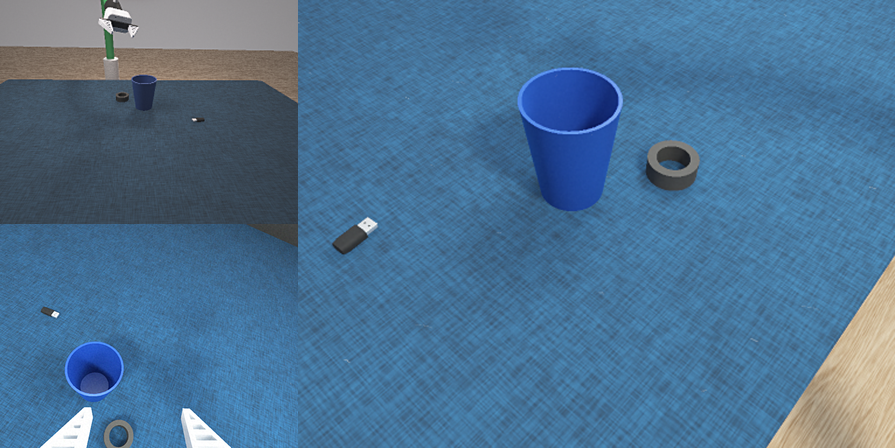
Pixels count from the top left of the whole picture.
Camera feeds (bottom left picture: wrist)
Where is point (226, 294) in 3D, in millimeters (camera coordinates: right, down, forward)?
(231, -125, 587)

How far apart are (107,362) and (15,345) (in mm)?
194

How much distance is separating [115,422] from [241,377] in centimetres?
30.4

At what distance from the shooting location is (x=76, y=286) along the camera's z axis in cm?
45.9

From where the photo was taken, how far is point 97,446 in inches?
12.05

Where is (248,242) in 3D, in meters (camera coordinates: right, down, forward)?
(0.396, -0.376, 0.789)

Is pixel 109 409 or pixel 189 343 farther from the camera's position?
pixel 189 343

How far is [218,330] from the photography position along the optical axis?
0.505 meters

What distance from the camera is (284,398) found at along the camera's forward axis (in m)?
0.450

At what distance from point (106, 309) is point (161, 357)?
0.174 meters

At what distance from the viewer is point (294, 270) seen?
0.761 m

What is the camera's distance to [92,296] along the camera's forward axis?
1.500 ft

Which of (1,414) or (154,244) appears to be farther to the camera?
(154,244)

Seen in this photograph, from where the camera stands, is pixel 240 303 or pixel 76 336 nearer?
pixel 76 336

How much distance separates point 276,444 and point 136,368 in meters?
0.314

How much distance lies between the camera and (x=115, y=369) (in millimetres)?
305

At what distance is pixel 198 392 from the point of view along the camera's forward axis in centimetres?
40.2

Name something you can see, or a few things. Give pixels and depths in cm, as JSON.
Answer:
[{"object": "plug", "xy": [49, 312], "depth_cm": 39.4}, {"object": "cup", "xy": [94, 370], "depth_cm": 35.4}]
